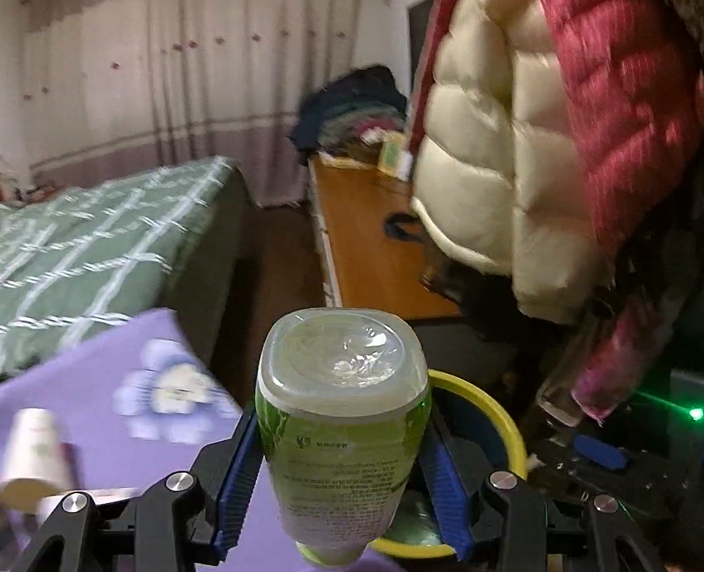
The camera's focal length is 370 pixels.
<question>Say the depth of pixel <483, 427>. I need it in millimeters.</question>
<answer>395 millimeters</answer>
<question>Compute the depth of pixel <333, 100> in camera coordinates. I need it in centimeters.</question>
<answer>219.9 centimeters</answer>
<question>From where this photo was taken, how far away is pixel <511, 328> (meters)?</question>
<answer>0.539 meters</answer>
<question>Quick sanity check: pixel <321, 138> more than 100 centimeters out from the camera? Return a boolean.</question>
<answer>true</answer>
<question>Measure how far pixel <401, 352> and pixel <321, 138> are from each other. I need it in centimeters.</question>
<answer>223.7 centimeters</answer>
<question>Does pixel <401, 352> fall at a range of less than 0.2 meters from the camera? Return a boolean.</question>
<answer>true</answer>
